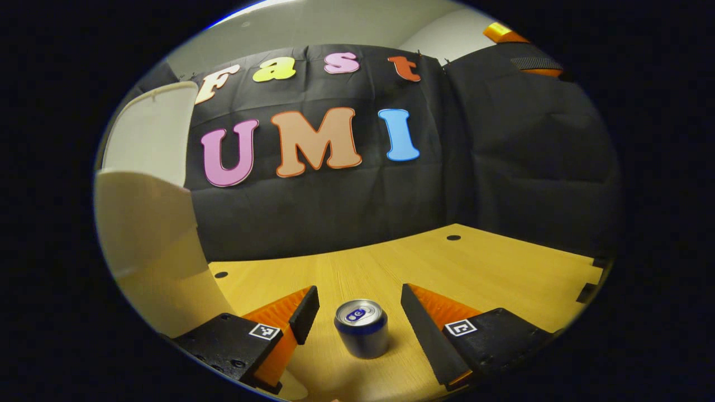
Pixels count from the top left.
> I want to know how far the spot at column 390, row 193 is from the camera. I need it in cm.
69.7 cm
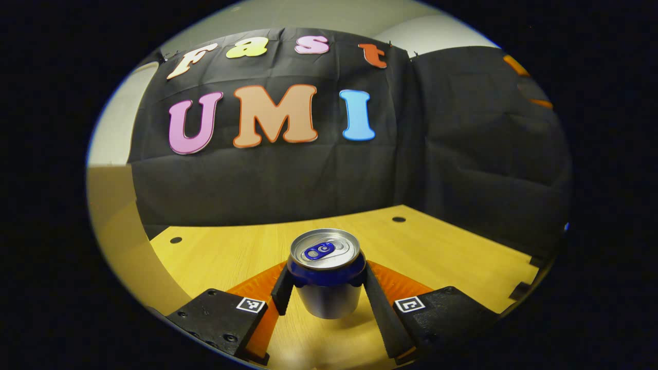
> I want to know how far the desk @ column 437, row 246 is from the camera. I need it in cm.
34.5 cm
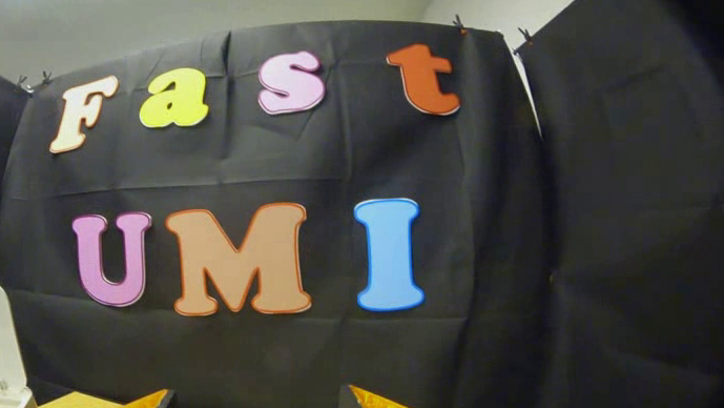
> I want to know how far the spot at column 75, row 203 is from the camera. I need it in cm.
80.1 cm
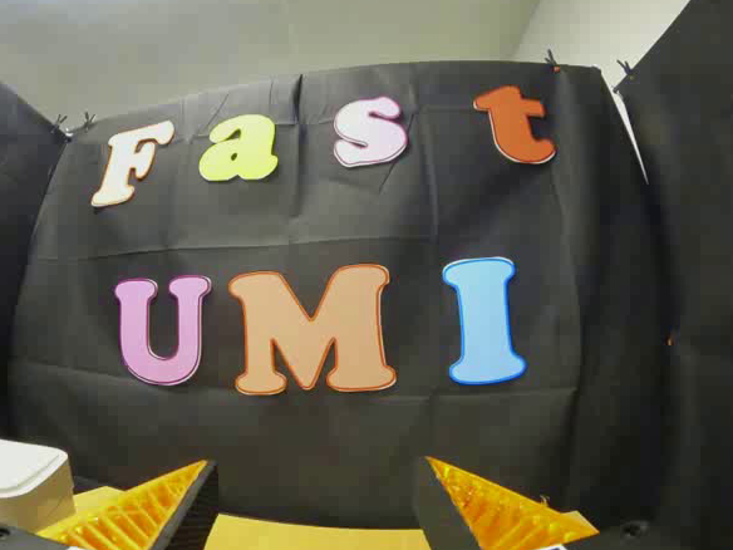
> I want to know how far the spot at column 192, row 63 is from the camera. I need it in cm.
181.6 cm
